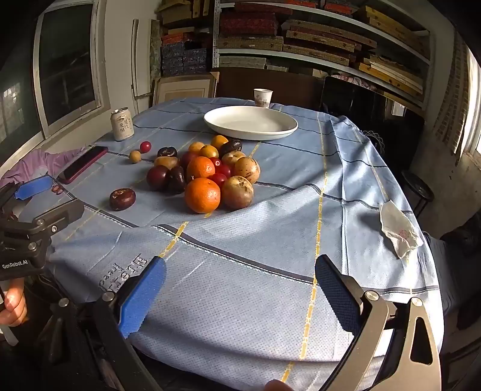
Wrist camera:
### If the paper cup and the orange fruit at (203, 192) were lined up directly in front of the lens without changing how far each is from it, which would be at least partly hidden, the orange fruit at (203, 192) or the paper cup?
The paper cup

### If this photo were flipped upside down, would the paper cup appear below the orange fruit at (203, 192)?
Yes

